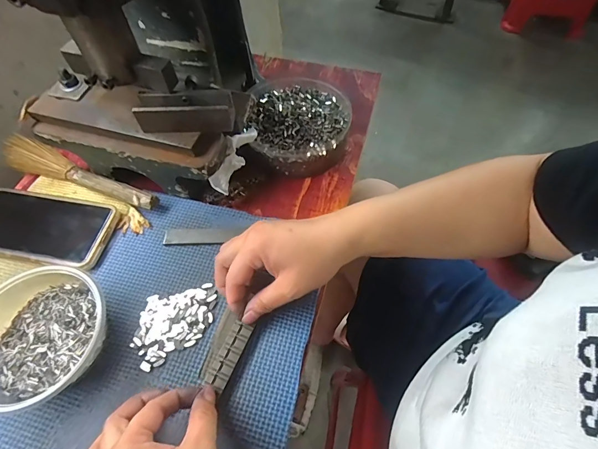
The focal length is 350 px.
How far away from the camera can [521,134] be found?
64.64 inches

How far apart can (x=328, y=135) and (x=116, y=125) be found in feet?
0.752

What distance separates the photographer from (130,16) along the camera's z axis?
0.391 meters

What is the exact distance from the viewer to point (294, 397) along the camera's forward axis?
29.4cm

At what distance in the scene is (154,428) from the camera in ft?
0.794

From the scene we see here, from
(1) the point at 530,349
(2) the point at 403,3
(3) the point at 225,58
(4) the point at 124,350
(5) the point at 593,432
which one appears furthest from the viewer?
(2) the point at 403,3

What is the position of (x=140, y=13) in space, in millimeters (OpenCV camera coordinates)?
(-174, -231, 384)

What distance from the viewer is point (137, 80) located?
13.39 inches

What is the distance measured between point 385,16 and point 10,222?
7.857 ft

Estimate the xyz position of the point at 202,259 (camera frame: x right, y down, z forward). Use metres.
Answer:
(-0.100, 0.036, 0.363)

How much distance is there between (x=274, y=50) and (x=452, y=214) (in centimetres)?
82.0

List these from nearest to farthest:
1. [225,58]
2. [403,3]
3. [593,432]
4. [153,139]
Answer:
[593,432]
[153,139]
[225,58]
[403,3]

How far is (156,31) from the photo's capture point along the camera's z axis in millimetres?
396

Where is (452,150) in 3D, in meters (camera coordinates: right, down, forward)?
(0.733, -0.354, 1.672)

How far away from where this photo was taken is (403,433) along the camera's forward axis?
0.353 metres

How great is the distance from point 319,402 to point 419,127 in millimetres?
1287

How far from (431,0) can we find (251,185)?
2188mm

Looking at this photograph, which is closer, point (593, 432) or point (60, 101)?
point (593, 432)

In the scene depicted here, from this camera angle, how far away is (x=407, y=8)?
210.2 cm

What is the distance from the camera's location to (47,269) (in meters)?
0.311

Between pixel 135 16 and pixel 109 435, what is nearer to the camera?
pixel 109 435

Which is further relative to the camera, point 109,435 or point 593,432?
point 109,435

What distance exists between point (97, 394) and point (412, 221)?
1.028ft
